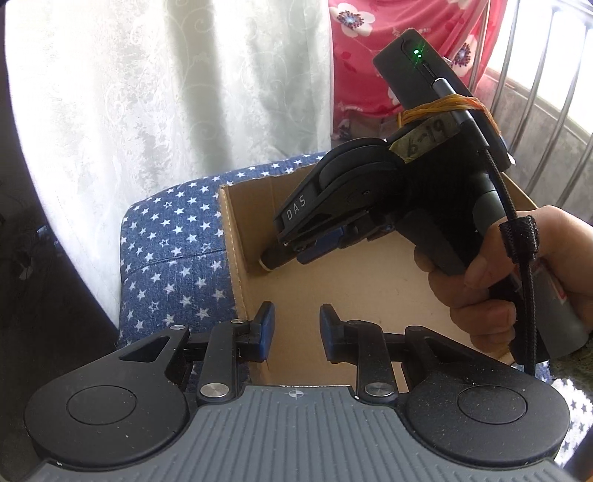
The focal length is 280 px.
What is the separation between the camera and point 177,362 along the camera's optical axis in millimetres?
77

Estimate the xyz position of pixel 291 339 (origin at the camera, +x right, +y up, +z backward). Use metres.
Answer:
(-0.006, -0.085, -0.242)

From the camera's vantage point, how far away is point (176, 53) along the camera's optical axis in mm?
547

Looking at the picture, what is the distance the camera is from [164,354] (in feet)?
0.24

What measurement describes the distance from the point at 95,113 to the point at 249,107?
693 millimetres

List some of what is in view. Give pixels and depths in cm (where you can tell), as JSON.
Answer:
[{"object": "pale patterned curtain", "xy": [167, 85], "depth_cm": 39.1}, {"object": "green indicator light", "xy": [419, 55]}]

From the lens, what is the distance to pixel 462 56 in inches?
33.71

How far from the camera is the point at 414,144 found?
10.8cm

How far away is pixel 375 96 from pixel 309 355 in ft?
4.17

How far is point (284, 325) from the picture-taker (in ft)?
0.82

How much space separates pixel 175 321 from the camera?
0.26 meters

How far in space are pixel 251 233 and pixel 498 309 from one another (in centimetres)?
22.2

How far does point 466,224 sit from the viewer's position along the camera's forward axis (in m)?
0.12

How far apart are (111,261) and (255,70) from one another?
0.78 meters

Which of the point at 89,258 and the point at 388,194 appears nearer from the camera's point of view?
the point at 388,194

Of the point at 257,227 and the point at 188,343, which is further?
the point at 257,227

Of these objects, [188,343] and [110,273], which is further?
[110,273]

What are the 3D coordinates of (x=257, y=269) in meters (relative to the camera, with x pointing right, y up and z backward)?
(-0.043, -0.026, -0.292)
